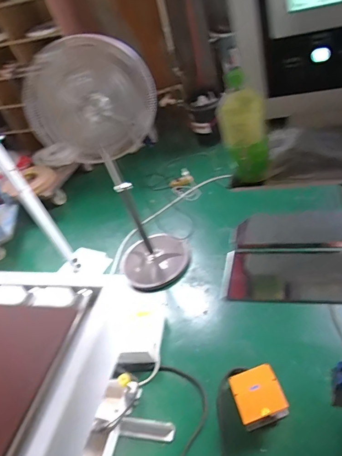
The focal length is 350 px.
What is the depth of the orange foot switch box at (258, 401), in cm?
142.8
